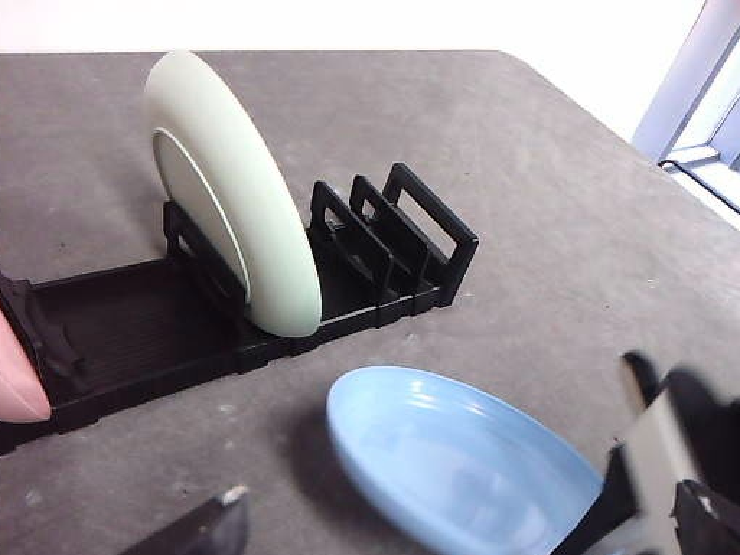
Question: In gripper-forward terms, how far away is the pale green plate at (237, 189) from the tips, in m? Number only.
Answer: 0.267

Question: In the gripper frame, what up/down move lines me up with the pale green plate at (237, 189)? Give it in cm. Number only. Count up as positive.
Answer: 2.5

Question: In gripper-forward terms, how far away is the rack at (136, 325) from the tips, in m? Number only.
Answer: 0.346

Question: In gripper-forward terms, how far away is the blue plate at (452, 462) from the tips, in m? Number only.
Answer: 0.290

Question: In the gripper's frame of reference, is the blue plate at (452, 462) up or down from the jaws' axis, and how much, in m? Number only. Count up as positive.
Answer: -0.162

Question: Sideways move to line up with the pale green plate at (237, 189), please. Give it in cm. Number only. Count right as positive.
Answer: -12.6

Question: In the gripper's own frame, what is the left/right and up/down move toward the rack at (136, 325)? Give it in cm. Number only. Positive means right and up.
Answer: [-23.7, -8.1]

